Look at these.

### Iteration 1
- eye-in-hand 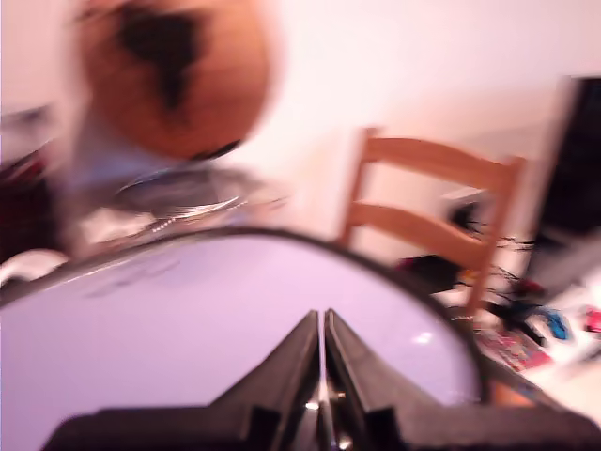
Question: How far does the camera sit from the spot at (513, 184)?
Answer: 65.1 centimetres


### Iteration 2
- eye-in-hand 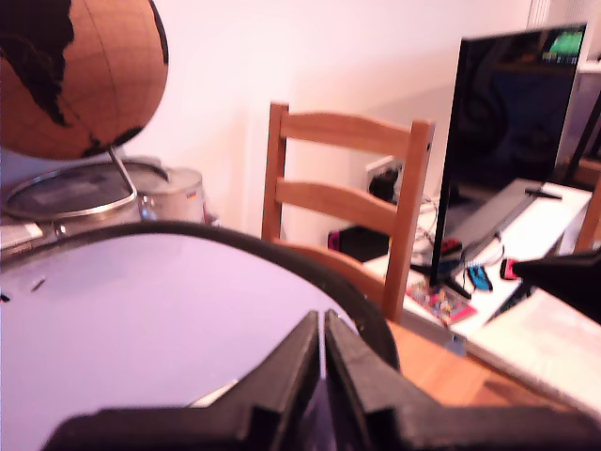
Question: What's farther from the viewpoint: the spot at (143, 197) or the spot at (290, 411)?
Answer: the spot at (143, 197)

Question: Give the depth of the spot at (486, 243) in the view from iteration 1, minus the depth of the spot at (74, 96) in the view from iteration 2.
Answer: 25.9 centimetres

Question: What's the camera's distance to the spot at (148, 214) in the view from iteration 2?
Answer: 55.4 centimetres

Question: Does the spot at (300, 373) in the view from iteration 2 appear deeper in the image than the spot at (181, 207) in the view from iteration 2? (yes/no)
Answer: no

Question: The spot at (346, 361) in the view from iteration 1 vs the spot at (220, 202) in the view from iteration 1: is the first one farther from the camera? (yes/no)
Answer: no

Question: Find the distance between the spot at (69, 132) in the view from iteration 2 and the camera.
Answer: 46.4 centimetres

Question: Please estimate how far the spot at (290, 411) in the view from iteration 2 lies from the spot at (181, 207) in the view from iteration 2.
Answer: 53.9 centimetres

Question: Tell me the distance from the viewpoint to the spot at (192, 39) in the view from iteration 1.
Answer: 43.0 centimetres

